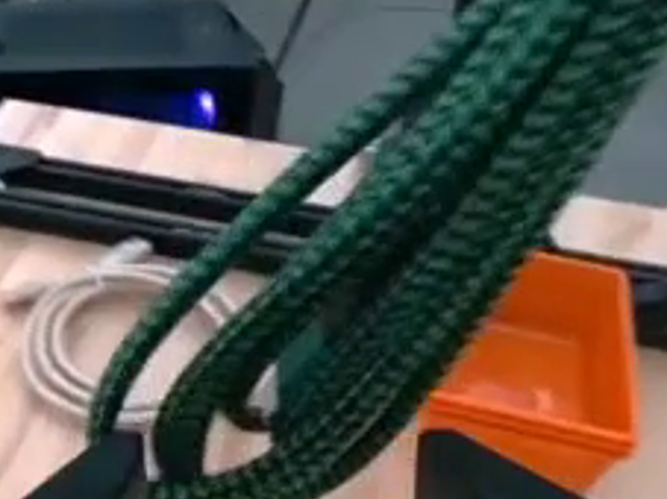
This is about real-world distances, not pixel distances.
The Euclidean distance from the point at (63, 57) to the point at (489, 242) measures 128.5 cm.
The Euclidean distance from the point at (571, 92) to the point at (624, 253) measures 69.5 cm.
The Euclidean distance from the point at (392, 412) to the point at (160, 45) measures 131.1 cm.
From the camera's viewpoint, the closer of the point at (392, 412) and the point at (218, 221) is the point at (392, 412).
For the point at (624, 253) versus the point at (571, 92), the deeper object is the point at (624, 253).
